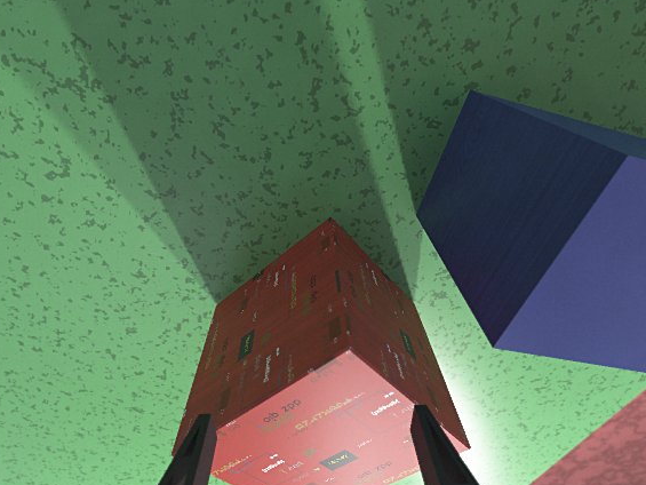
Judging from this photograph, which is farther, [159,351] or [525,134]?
[159,351]

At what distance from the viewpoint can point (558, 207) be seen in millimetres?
95

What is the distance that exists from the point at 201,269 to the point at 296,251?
0.178 feet

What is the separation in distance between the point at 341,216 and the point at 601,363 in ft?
0.373

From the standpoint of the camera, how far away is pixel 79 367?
0.227m

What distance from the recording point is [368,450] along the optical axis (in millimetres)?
137

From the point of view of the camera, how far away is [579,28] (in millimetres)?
143

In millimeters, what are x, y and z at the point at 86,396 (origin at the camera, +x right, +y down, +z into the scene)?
(-160, 104, 242)

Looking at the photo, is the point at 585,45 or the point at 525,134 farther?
the point at 585,45

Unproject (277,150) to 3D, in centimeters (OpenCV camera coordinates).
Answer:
(-2.1, -4.1, 16.2)

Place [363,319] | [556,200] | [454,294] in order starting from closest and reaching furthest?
[556,200], [363,319], [454,294]

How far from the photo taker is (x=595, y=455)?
1.496m

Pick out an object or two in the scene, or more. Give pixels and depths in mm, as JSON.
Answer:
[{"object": "box", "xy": [317, 379], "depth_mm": 114}, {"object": "block", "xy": [561, 236], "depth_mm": 92}]

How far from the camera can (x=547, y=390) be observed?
261 millimetres

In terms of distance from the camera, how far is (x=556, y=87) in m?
0.154

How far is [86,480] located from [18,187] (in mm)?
265

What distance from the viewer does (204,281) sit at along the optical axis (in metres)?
0.197

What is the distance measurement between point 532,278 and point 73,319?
230 millimetres
